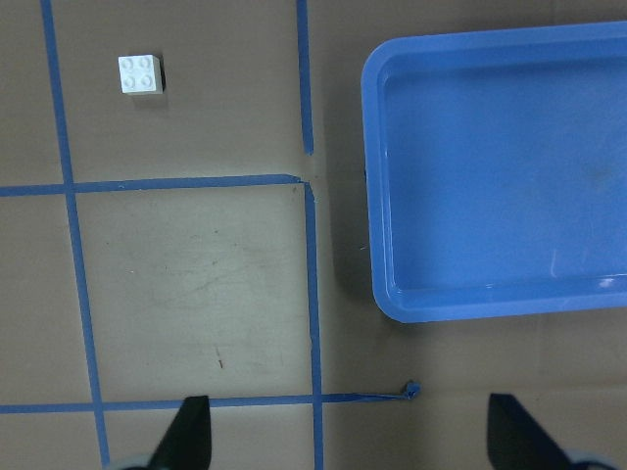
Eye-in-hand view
The depth of pixel (x=468, y=29) is 43.0 cm.
Seen from the camera, pixel (x=303, y=260) lies at a depth of 47.0 cm.
The distance between the lens and pixel (x=204, y=239) is 46.6 cm.
From the viewpoint of this photo, pixel (x=481, y=140) is 44.6 cm away.
The image puts pixel (x=138, y=322) at a depth of 48.1 cm.
Relative to the camera, pixel (x=187, y=147) sits at a depth of 45.0 cm.
From the viewpoint of this photo, pixel (x=529, y=119) is 44.2 cm away.
